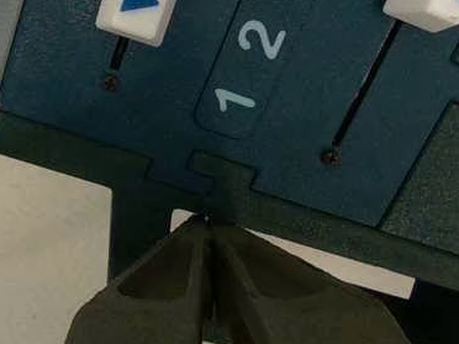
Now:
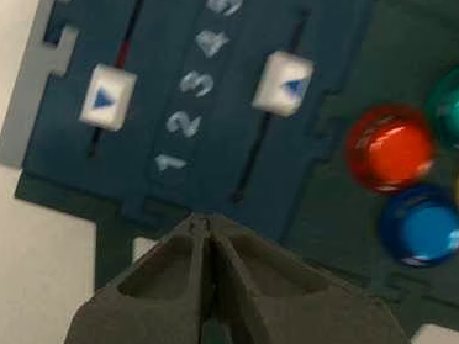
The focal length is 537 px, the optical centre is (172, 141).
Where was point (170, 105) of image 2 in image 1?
[242, 9]
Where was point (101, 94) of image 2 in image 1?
out of view
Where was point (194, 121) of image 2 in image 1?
[275, 38]
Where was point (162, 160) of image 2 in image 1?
[220, 98]
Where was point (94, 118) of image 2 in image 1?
[122, 26]
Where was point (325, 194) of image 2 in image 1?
[457, 152]
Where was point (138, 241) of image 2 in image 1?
[175, 213]
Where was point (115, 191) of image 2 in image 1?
[145, 142]
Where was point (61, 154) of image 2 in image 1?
[59, 83]
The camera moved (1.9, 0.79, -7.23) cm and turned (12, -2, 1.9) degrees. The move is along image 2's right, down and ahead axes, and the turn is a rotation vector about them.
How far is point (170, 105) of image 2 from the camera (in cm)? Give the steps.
Same point in image 1: (242, 9)
Lens distortion: small
With the camera's turn undone = (242, 9) rotated by (-12, 2, -1.9) degrees = (256, 121)
Disparity in x = 256 - 170 = 86 px
Pixels from centre = 256 - 172 = 84 px
Depth = (focal length * move right - pixels from centre * move ahead) / disparity = (537 * 1.9 - 84 * (-7.23)) / 86 = (1020.3 - (-607.32)) / 86 = 1627.62 / 86 = 18.9 cm
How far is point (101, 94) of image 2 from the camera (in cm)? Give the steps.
Same point in image 1: out of view, so can't triangulate
Depth by eye ~ 17.3 cm
